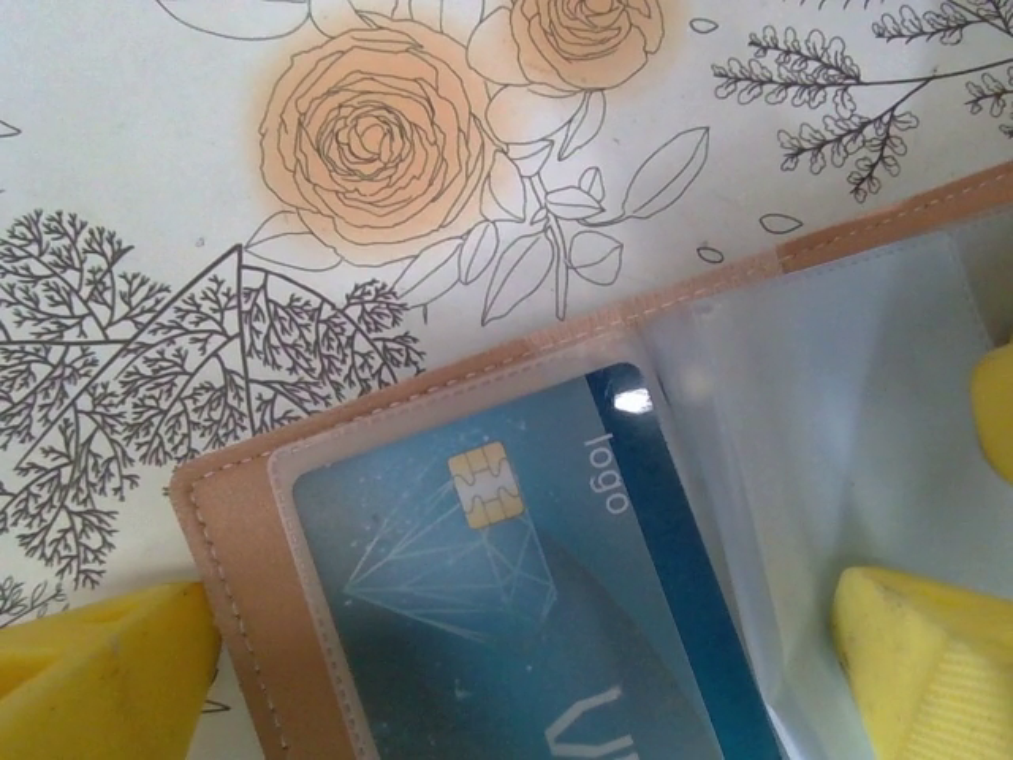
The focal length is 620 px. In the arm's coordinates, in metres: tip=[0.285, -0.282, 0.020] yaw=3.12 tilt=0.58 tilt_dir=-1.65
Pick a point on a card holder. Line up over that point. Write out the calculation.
Card holder: pixel (739, 399)
Spot straight below the gripper: (523, 606)
Offset right in the image: about 0.034 m
Offset up in the image: about 0.031 m
Image right, in the arm's axes = (cos(yaw), sin(yaw)) = (cos(3.12), sin(3.12)) = (-1.000, 0.022)
Image up, in the arm's axes = (-sin(yaw), cos(yaw)) = (-0.022, -1.000)
Move = offset right * image right + offset up * image up = 0.034 * (-1.000, 0.022) + 0.031 * (-0.022, -1.000) = (-0.035, -0.030) m
Goal = tip + move = (0.285, -0.282) + (-0.035, -0.030) = (0.250, -0.312) m
Distance to move = sqrt((-0.035)^2 + (-0.030)^2) = 0.046 m
Lined up before moving (within 0.02 m)? 0.046 >= 0.02, so no
